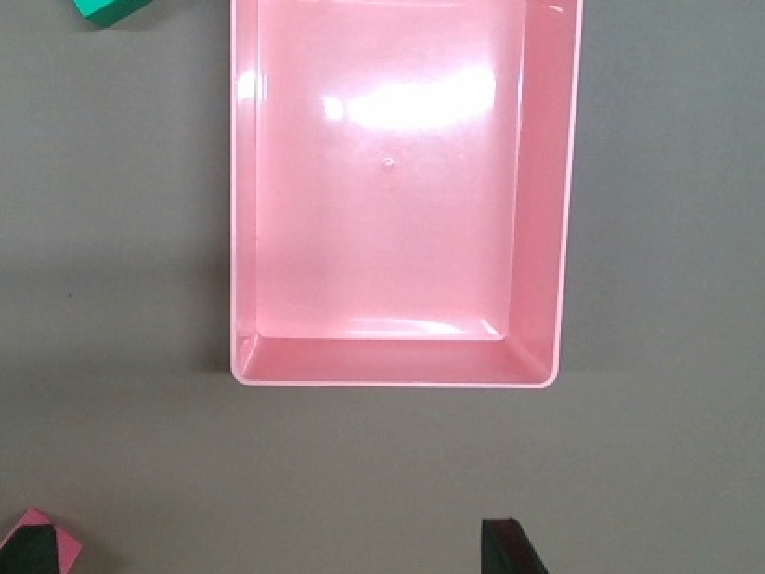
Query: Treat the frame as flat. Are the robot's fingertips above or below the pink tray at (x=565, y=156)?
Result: below
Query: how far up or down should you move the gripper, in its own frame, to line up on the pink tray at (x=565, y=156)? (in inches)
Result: up by 3.9
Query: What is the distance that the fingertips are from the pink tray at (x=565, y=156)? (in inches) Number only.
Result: 16.9
